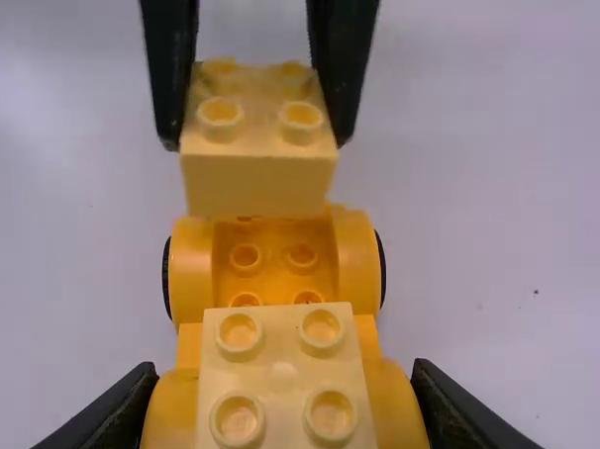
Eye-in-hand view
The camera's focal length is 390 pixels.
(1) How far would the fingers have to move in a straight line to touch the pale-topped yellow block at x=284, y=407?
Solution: 2.6 centimeters.
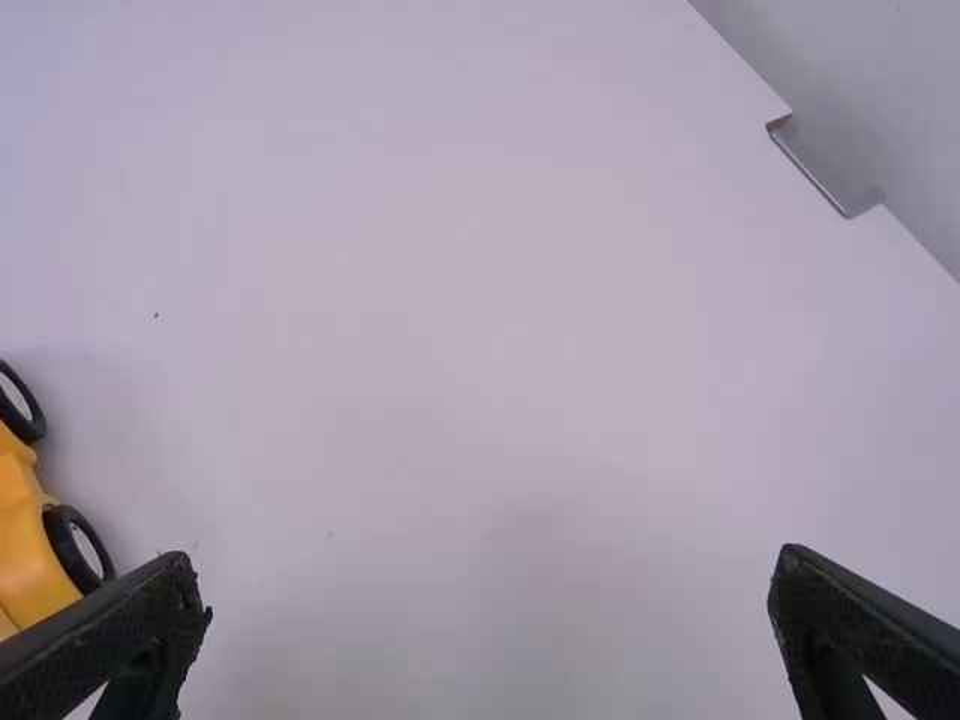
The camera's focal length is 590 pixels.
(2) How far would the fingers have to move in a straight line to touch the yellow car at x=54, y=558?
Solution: 10.2 centimeters.
